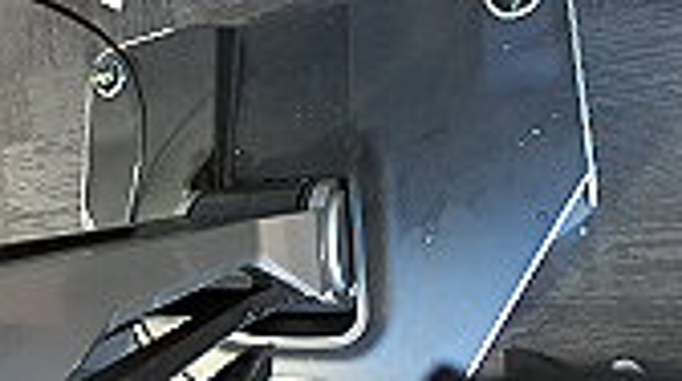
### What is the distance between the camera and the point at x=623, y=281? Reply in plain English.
Depth: 489 mm.

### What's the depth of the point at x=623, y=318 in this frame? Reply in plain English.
I'd estimate 495 mm.

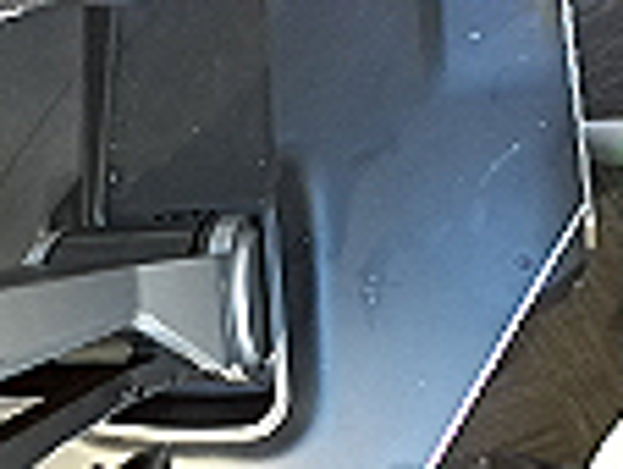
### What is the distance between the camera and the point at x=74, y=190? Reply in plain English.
Depth: 444 mm.

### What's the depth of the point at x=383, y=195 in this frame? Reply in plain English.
I'd estimate 388 mm.

